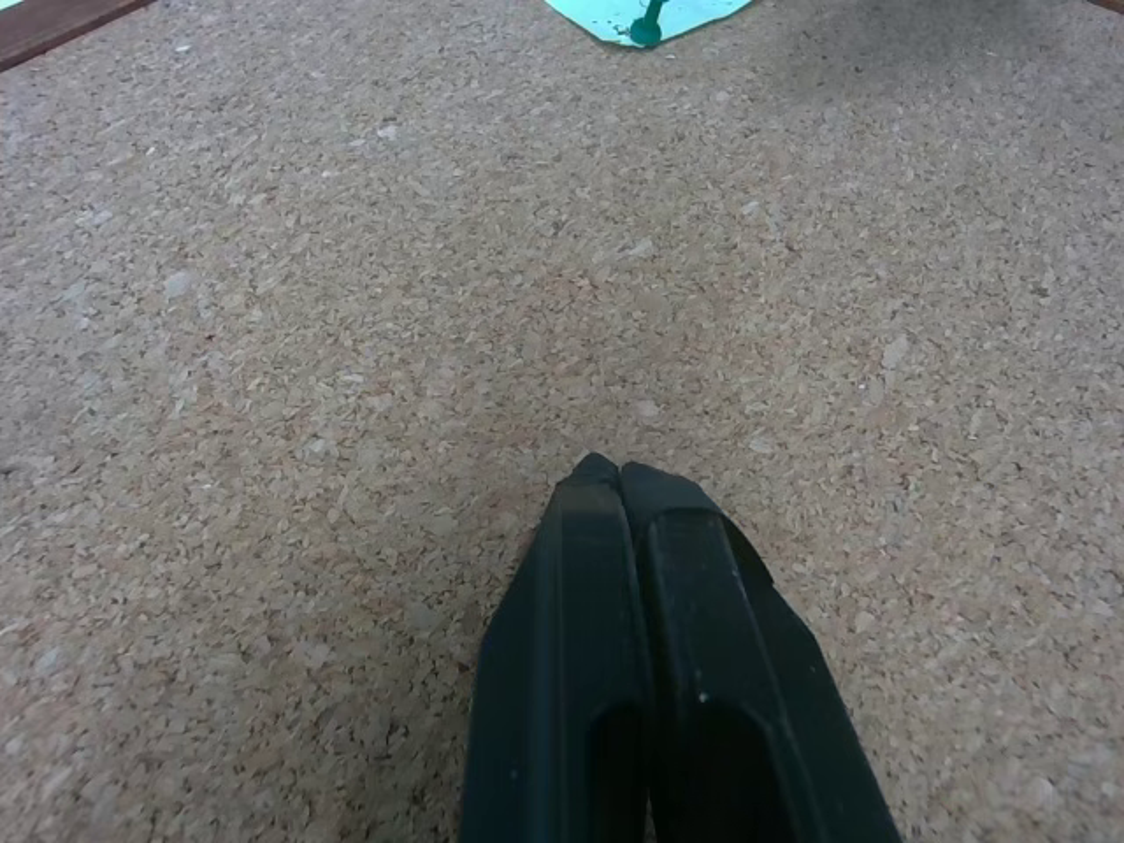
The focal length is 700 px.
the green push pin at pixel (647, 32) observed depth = 6.3 in
